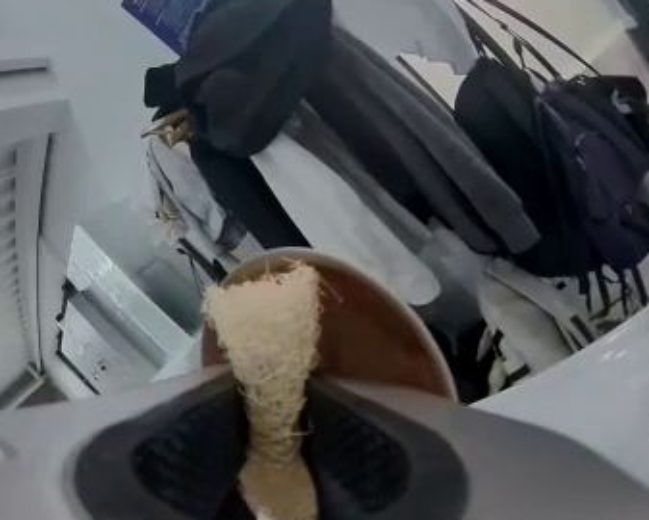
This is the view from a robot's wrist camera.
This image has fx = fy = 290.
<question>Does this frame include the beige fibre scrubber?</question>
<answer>Yes</answer>
